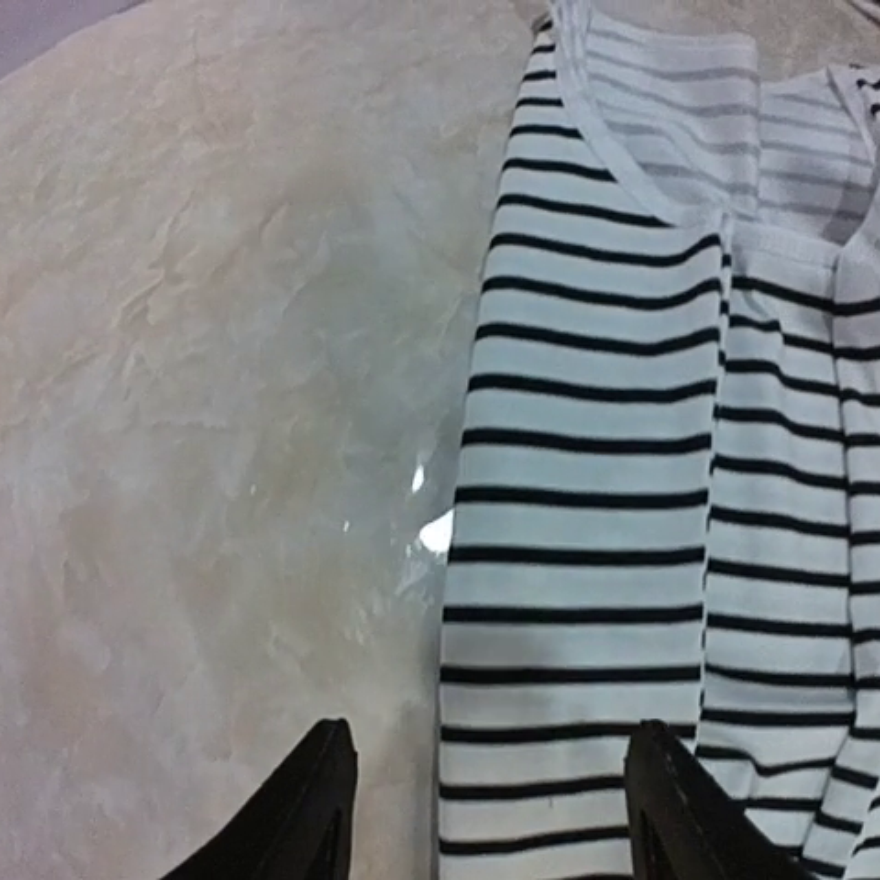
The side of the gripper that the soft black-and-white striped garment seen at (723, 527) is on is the right.
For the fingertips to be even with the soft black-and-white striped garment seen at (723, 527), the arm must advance 0.105 metres.
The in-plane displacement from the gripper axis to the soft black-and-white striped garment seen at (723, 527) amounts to 0.078 metres right and 0.026 metres down.
